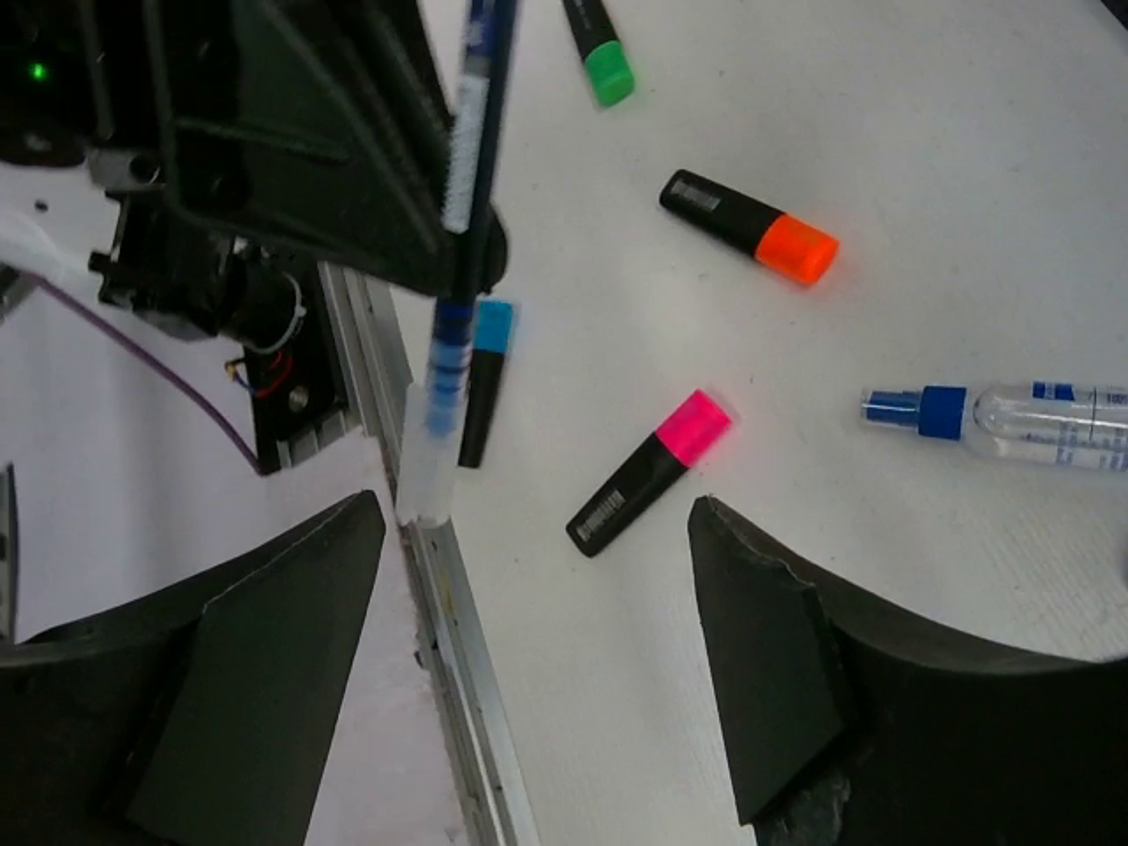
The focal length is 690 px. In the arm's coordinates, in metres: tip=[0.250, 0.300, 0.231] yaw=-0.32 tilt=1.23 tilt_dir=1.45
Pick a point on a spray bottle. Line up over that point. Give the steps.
Spray bottle: at (1040, 423)
Spot straight below the gripper: (770, 580)
Offset right in the image: about 0.115 m
Offset up in the image: about 0.052 m
Image right, in the arm's axes = (cos(yaw), sin(yaw)) = (cos(-0.32), sin(-0.32)) = (0.949, -0.315)
Image up, in the arm's axes = (-sin(yaw), cos(yaw)) = (0.315, 0.949)
Move = offset right * image right + offset up * image up = 0.115 * (0.949, -0.315) + 0.052 * (0.315, 0.949) = (0.126, 0.013) m
Target = tip + move = (0.250, 0.300) + (0.126, 0.013) = (0.376, 0.313) m
Length of the move = sqrt(0.126^2 + 0.013^2) = 0.127 m
Already lined up (within 0.02 m)? 0.127 >= 0.02, so no
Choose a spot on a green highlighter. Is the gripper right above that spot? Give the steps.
Green highlighter: at (600, 53)
Spot straight below the gripper: (770, 580)
Offset right in the image: about -0.071 m
Offset up in the image: about 0.319 m
Image right, in the arm's axes = (cos(yaw), sin(yaw)) = (cos(-0.32), sin(-0.32)) = (0.949, -0.315)
Image up, in the arm's axes = (-sin(yaw), cos(yaw)) = (0.315, 0.949)
Move = offset right * image right + offset up * image up = -0.071 * (0.949, -0.315) + 0.319 * (0.315, 0.949) = (0.033, 0.325) m
Target = tip + move = (0.250, 0.300) + (0.033, 0.325) = (0.283, 0.625) m
Length of the move = sqrt(0.033^2 + 0.325^2) = 0.327 m
Lined up (within 0.02 m)? 0.327 >= 0.02, so no
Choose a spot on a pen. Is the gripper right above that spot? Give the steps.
Pen: at (460, 177)
Spot straight below the gripper: (770, 580)
Offset right in the image: about 0.003 m
Offset up in the image: about 0.061 m
Image right, in the arm's axes = (cos(yaw), sin(yaw)) = (cos(-0.32), sin(-0.32)) = (0.949, -0.315)
Image up, in the arm's axes = (-sin(yaw), cos(yaw)) = (0.315, 0.949)
Move = offset right * image right + offset up * image up = 0.003 * (0.949, -0.315) + 0.061 * (0.315, 0.949) = (0.022, 0.057) m
Target = tip + move = (0.250, 0.300) + (0.022, 0.057) = (0.272, 0.357) m
Length of the move = sqrt(0.022^2 + 0.057^2) = 0.061 m
Lined up (within 0.02 m)? 0.061 >= 0.02, so no
